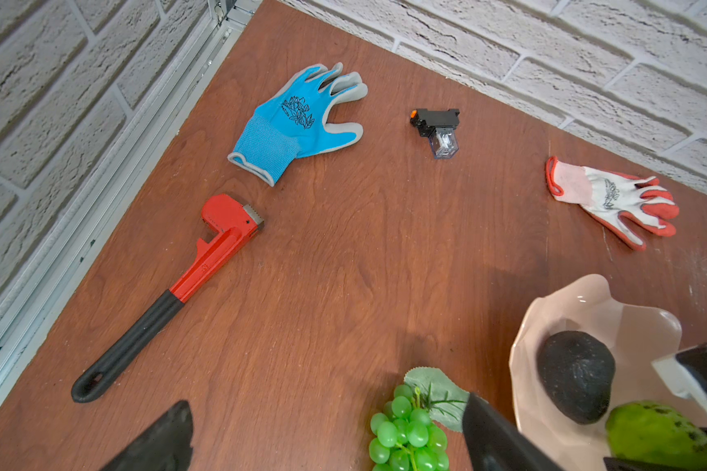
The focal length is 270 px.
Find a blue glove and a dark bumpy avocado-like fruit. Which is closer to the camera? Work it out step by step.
Blue glove: pixel (288, 131), depth ≈ 35.9 cm
Dark bumpy avocado-like fruit: pixel (577, 366), depth ≈ 28.8 cm
Compare the depths: 28.8 < 35.9
Closer: dark bumpy avocado-like fruit
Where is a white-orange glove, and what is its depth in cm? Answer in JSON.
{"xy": [609, 194], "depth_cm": 43.6}
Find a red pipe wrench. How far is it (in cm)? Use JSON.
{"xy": [234, 220], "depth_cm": 30.2}
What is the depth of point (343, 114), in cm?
40.4
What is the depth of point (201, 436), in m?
0.25
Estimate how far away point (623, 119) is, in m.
0.45
